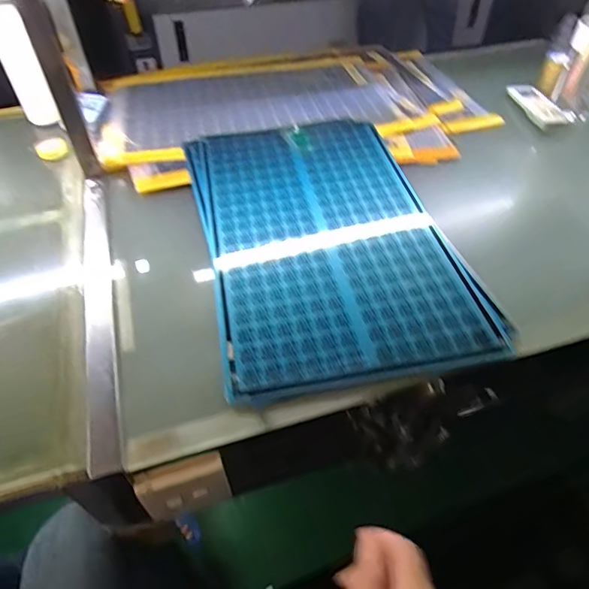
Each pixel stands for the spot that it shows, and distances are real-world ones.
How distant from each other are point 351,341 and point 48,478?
1.045 feet

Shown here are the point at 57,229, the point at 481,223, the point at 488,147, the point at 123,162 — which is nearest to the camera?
the point at 57,229

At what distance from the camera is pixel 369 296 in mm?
539

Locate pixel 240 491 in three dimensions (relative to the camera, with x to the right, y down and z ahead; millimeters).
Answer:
(-63, 229, 528)

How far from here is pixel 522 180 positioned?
929mm

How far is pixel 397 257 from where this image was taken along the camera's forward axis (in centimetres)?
58.4

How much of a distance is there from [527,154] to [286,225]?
0.56 meters

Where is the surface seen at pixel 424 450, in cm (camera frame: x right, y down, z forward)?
(14.3, 17.2, 50.2)

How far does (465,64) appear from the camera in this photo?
102.2cm

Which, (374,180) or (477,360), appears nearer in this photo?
(477,360)

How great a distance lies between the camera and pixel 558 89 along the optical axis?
32.38 inches

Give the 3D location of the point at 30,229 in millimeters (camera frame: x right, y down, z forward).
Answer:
(-350, -86, 602)

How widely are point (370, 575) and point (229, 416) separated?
0.19 m

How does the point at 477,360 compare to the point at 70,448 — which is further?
the point at 477,360

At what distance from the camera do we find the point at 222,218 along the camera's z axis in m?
0.62

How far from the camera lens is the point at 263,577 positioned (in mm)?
889

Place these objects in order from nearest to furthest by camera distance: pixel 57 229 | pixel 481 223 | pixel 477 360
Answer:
1. pixel 477 360
2. pixel 57 229
3. pixel 481 223

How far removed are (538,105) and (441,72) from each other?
0.26m

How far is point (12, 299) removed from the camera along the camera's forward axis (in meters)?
0.82

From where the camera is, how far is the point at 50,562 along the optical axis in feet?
1.60

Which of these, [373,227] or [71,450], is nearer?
[71,450]

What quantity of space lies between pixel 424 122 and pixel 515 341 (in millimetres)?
458

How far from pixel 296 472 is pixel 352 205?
368 millimetres
